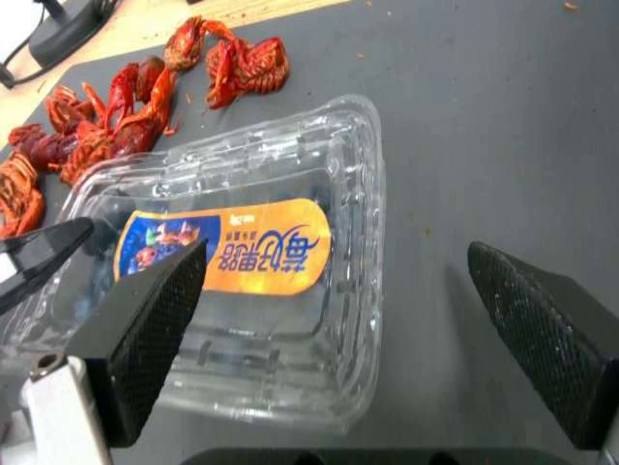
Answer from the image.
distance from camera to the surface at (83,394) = 0.06 metres.
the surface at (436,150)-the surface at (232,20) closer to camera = The surface at (436,150).
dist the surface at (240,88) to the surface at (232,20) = 0.12 metres.
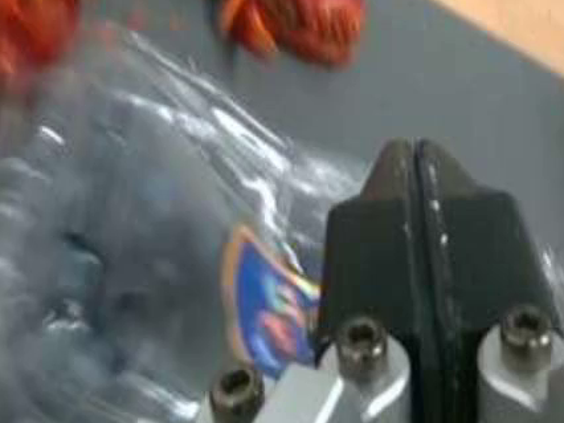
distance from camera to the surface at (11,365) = 0.17 metres.
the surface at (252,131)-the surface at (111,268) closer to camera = The surface at (111,268).
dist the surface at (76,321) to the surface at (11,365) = 0.02 metres.
